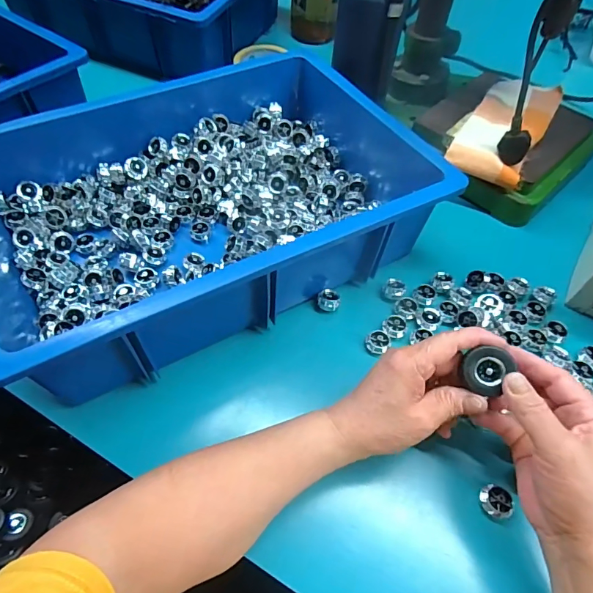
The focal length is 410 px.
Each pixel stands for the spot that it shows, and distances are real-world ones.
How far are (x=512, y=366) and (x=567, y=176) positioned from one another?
1.228 ft

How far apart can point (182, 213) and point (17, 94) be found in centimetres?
24.8

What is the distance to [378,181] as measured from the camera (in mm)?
521

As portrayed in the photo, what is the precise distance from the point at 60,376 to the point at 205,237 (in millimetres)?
231

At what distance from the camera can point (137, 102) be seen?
0.53m

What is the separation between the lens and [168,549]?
0.27 meters

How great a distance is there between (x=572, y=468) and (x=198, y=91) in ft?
1.80

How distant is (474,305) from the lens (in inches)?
17.58

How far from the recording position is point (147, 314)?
0.988 feet

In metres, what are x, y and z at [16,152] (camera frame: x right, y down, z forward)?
(-0.321, -0.164, 0.464)

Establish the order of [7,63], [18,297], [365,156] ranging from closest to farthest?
[18,297] < [365,156] < [7,63]

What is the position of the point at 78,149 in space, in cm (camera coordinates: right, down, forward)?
(-27.3, -18.3, 51.1)

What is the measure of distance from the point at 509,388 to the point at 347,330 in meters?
0.19

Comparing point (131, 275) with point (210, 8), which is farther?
point (210, 8)

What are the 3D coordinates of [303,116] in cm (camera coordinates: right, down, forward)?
(0.8, -25.7, 60.7)

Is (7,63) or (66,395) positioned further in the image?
(7,63)

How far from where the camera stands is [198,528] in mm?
271

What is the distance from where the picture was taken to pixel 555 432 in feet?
0.88

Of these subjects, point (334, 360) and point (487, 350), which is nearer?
point (487, 350)

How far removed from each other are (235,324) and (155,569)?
0.21 m

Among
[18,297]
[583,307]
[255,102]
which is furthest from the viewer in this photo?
[255,102]

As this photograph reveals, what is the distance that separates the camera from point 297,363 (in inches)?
17.84

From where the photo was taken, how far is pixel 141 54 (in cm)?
72.5
